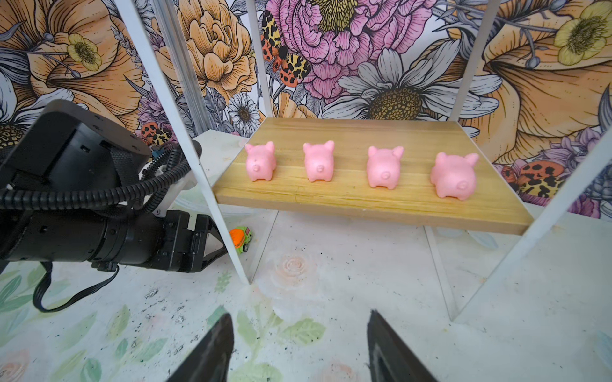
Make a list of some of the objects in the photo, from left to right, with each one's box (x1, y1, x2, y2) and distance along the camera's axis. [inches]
1. wooden shelf: [214, 118, 533, 235]; 7.3 in
2. pink pig toy: [245, 141, 276, 181]; 8.5 in
3. pink pig toy: [303, 140, 335, 182]; 8.2 in
4. pink pig toy: [367, 146, 404, 190]; 7.7 in
5. pink pig toy: [430, 152, 479, 201]; 7.1 in

